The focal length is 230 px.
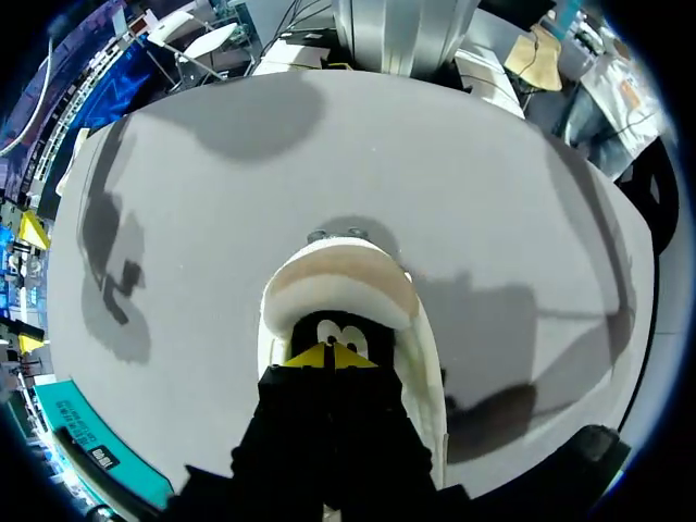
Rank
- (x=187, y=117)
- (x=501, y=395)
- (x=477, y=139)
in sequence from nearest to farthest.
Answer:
(x=501, y=395) < (x=477, y=139) < (x=187, y=117)

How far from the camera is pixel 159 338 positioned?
177 mm

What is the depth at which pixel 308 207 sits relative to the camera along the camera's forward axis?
0.18 meters

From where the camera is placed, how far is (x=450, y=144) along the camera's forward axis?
0.605ft

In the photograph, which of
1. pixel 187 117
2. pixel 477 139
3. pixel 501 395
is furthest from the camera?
pixel 187 117

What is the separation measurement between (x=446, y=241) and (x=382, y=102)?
156mm

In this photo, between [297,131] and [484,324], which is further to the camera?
[297,131]

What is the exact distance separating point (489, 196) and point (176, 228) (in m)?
0.31

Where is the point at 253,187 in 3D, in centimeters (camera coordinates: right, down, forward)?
(-7.8, -6.5, 19.0)

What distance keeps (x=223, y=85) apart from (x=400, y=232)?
30.4 centimetres

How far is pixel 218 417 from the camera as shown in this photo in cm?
16.3

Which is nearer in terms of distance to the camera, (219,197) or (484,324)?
(484,324)

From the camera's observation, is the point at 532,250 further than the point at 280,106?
No

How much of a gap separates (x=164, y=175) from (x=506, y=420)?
0.47 m

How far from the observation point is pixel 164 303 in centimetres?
18.1

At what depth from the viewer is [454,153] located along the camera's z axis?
183 millimetres

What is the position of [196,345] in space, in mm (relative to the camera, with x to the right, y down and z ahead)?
(-134, 79, 174)

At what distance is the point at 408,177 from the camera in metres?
0.18

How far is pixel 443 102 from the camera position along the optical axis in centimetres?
19.2

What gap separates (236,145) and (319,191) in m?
0.11

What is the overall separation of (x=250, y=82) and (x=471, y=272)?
330mm

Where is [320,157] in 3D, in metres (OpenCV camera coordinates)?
(-0.018, -0.092, 0.190)

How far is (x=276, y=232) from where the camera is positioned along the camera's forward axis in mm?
183
